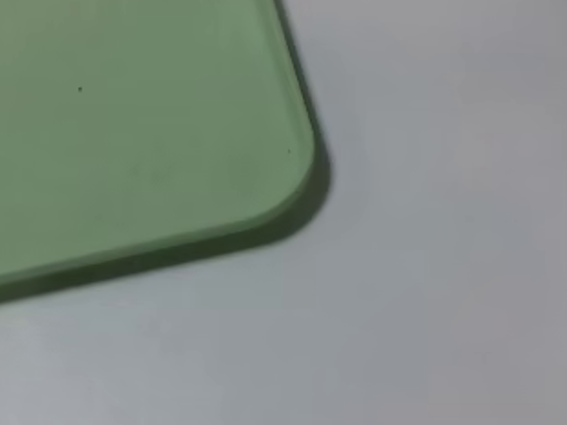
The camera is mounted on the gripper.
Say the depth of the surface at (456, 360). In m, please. Depth: 0.378 meters.
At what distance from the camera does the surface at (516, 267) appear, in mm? It's about 394 millimeters away.
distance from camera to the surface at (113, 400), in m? 0.375 meters, roughly.
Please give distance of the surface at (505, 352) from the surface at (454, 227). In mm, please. Roughly 50 millimeters in a straight line.
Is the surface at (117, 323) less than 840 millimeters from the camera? yes
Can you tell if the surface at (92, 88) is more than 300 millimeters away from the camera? yes
